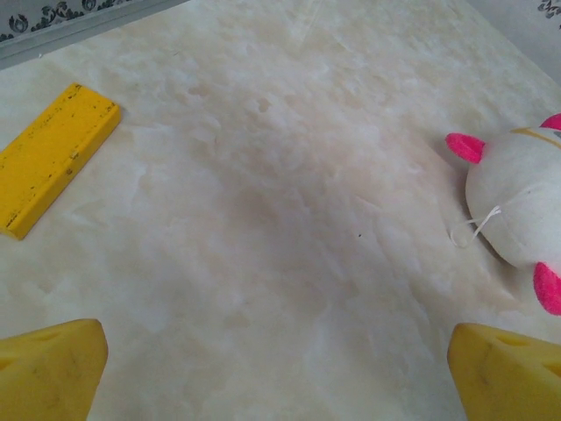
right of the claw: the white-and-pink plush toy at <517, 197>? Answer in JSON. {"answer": true}
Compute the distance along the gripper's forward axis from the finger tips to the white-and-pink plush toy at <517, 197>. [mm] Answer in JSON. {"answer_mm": 141}
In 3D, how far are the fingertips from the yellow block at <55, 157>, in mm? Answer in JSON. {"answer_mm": 157}
